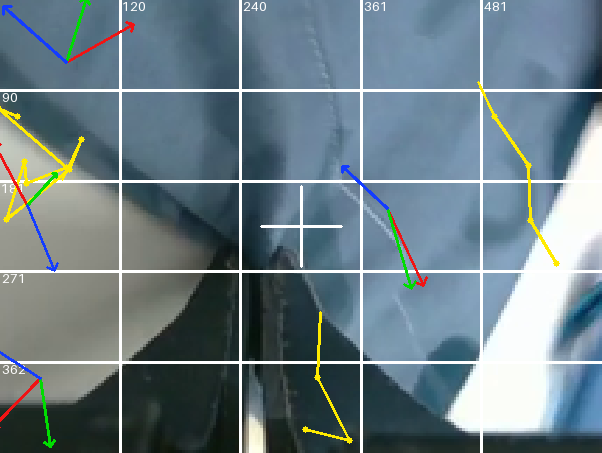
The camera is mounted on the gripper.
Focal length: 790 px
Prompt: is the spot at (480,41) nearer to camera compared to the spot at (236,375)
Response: no

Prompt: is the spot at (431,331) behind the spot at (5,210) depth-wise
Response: yes

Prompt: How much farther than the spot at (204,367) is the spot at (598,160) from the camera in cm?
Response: 21.7

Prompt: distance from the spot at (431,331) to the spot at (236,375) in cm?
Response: 13.9

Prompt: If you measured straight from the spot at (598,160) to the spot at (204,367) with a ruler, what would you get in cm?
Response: 25.4

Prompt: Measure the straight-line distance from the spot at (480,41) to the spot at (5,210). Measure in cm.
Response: 13.2

